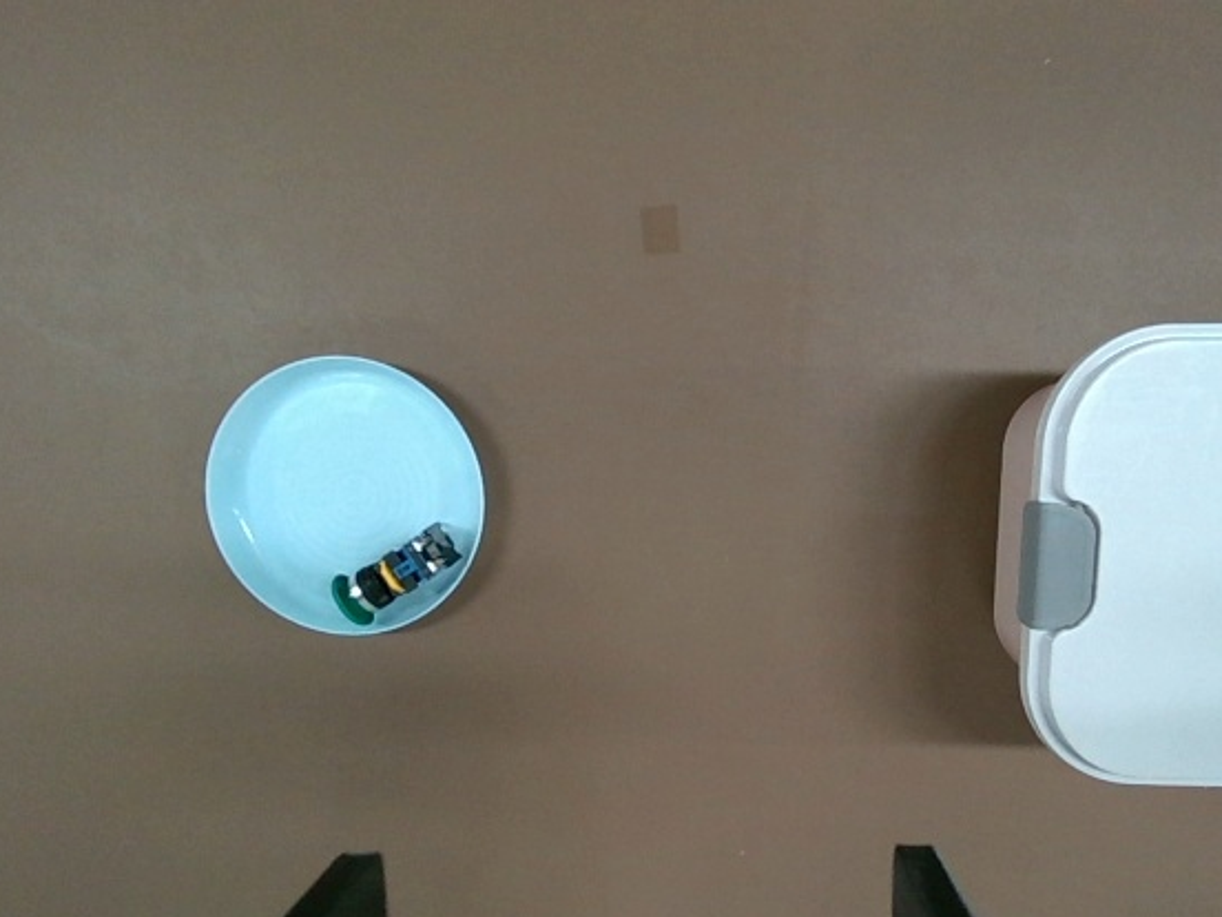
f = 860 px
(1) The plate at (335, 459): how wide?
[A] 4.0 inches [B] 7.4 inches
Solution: B
